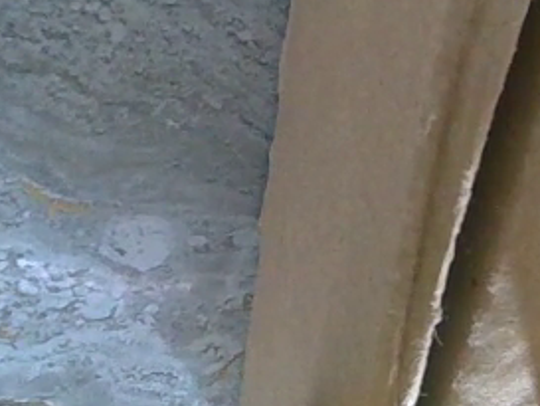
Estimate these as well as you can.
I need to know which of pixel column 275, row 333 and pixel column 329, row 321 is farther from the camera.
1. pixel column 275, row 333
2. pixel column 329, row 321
1

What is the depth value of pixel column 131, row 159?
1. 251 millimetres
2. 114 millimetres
2

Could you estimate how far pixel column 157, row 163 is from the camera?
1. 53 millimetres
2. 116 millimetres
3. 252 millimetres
2

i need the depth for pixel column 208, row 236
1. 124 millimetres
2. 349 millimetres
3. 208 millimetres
1

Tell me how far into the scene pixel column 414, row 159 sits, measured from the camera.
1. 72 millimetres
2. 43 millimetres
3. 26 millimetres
1

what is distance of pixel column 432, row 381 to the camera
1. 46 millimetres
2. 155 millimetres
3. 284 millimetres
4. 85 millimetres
4

